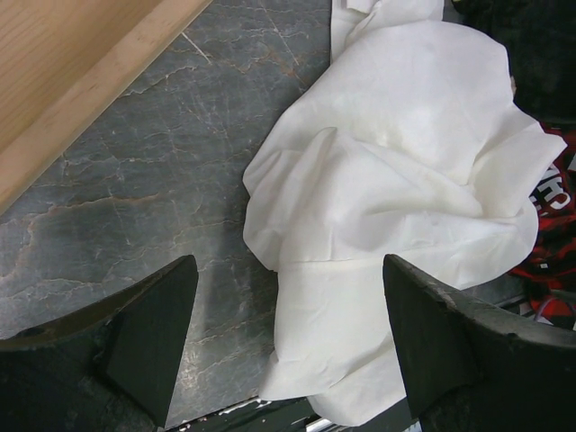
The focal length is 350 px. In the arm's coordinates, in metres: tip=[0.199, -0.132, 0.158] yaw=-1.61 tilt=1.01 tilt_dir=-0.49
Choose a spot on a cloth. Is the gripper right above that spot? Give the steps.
Cloth: pixel (409, 157)
Going straight down, the gripper lands at: (179, 239)
Offset right in the picture: about 0.202 m
Offset up in the picture: about 0.073 m
Picture right, in the arm's axes = (cos(yaw), sin(yaw)) = (cos(-1.61), sin(-1.61)) = (-0.039, -0.999)
Picture up, in the arm's axes = (-sin(yaw), cos(yaw)) = (0.999, -0.039)
Move = offset right * picture right + offset up * picture up = 0.202 * (-0.039, -0.999) + 0.073 * (0.999, -0.039) = (0.065, -0.205) m
Target = tip + move = (0.199, -0.132) + (0.065, -0.205) = (0.264, -0.337) m
Length of the move = sqrt(0.065^2 + (-0.205)^2) = 0.215 m
Lined up (within 0.02 m)? 0.215 >= 0.02, so no
